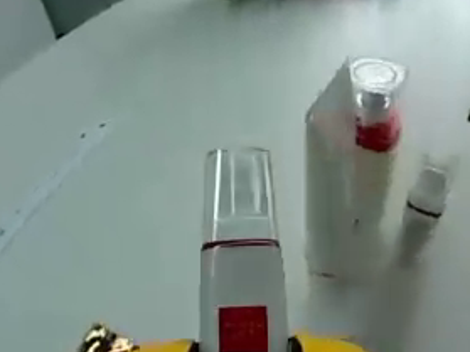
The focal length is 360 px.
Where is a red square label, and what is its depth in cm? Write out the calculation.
Position in the image: (241, 324)
Endpoints: (219, 330), (267, 330)
Apparent size = 267 - 219 = 48 px
True size ≈ 1.4 cm
Depth = focal length × true size / apparent size = 360 × 1.4 / 48 = 10.5 cm
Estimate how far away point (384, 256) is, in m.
0.29
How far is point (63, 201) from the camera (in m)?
0.43
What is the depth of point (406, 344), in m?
0.23
